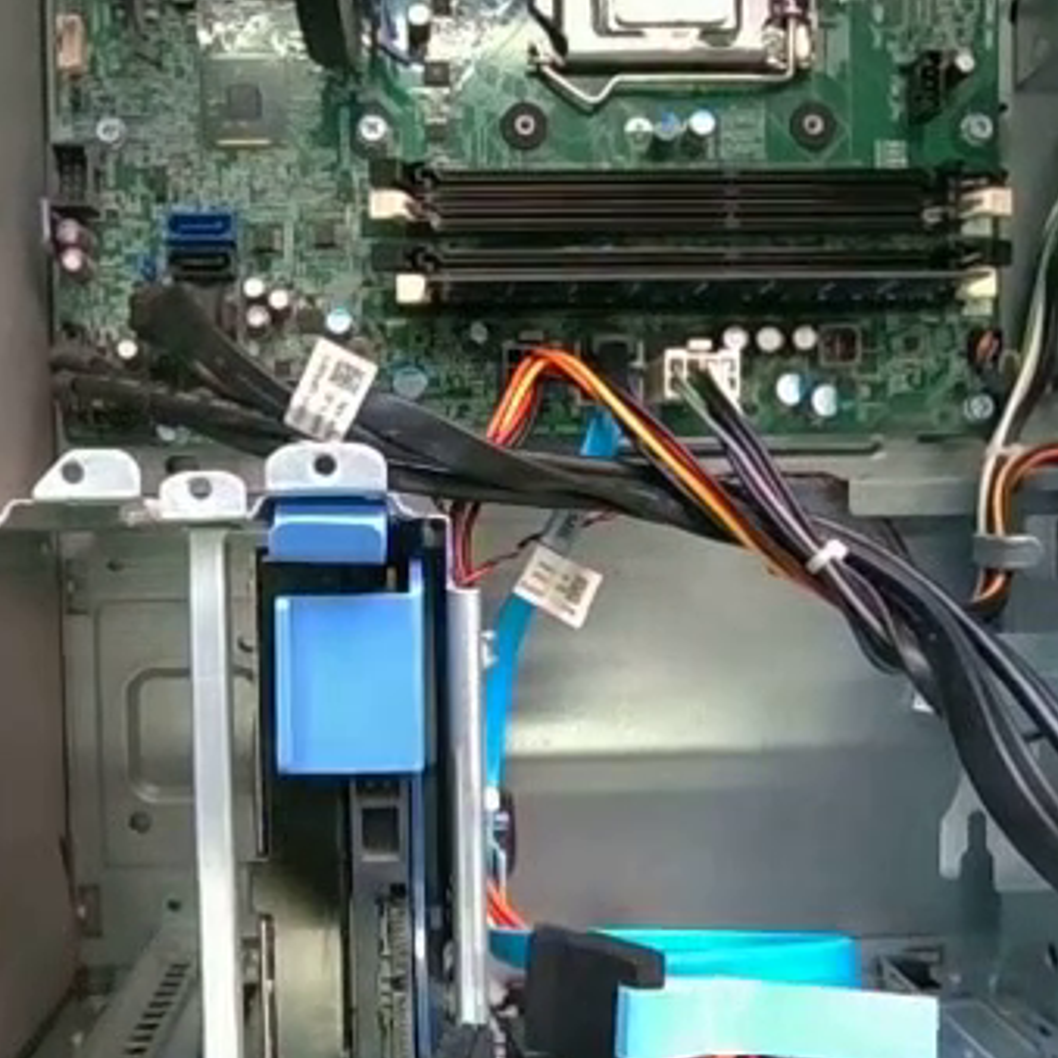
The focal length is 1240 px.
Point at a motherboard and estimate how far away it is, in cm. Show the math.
Location: (450, 98)
Opposite edges: (54, 137), (1000, 137)
Size in pixels = 1000 − 54 = 946 px
Physical size ≈ 24.4 cm
Depth = focal length × physical size / size in pixels = 1240 × 24.4 / 946 = 32.0 cm
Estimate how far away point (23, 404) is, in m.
0.283
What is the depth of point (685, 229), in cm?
31.1
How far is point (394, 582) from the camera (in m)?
0.190
